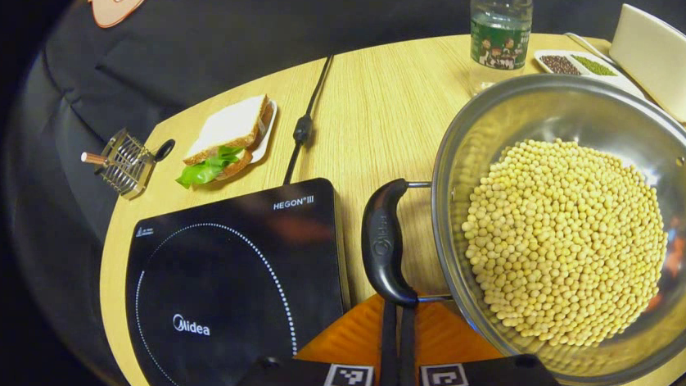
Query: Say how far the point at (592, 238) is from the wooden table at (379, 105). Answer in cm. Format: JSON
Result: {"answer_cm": 23.6}
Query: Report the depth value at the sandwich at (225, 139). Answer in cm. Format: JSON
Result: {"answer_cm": 23.3}
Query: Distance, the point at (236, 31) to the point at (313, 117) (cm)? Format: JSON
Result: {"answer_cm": 29.6}
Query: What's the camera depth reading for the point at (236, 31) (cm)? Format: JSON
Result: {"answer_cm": 35.1}
